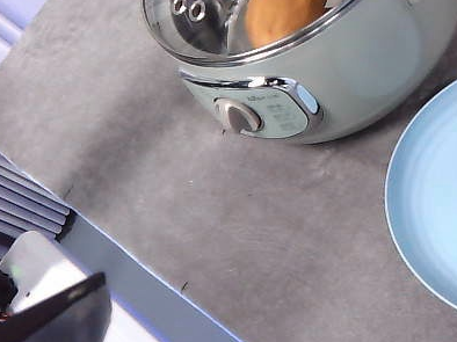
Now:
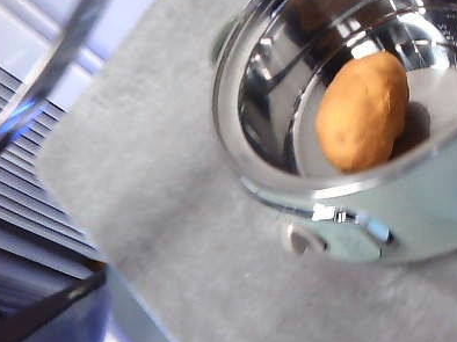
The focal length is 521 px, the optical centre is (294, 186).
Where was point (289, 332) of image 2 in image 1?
[233, 220]
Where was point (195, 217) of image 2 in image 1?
[138, 140]
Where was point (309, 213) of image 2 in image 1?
[242, 84]
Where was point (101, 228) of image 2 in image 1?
[44, 165]
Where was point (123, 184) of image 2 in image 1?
[63, 123]
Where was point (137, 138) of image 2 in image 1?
[74, 80]
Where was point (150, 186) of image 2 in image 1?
[90, 120]
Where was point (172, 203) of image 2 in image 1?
[114, 132]
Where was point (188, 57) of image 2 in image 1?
[120, 2]
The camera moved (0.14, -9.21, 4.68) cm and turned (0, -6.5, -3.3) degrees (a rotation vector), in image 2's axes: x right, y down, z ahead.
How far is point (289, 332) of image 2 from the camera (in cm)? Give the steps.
Same point in image 1: (233, 220)
Lens distortion: small
Without the rotation = (233, 220) rotated by (0, 6.5, 3.3) degrees = (291, 218)
Parallax in y = 218 - 332 = -114 px
Pixels from centre = 218 - 186 = 32 px
Depth = (focal length · move down - pixels from centre · move ahead) / parallax = (521 · (-9.21) - 32 · 4.68) / (-114) = (-4798.41 - 149.76) / (-114) = -4948.17 / (-114) = 43.4 cm
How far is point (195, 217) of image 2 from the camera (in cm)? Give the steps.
Same point in image 1: (138, 140)
Lens distortion: small
Without the rotation = (138, 140) rotated by (0, 6.5, 3.3) degrees = (203, 134)
Parallax in y = 134 - 217 = -83 px
Pixels from centre = 134 - 186 = -52 px
Depth = (focal length · move down - pixels from centre · move ahead) / parallax = (521 · (-9.21) - (-52) · 4.68) / (-83) = (-4798.41 - (-243.36)) / (-83) = -4555.05 / (-83) = 54.9 cm
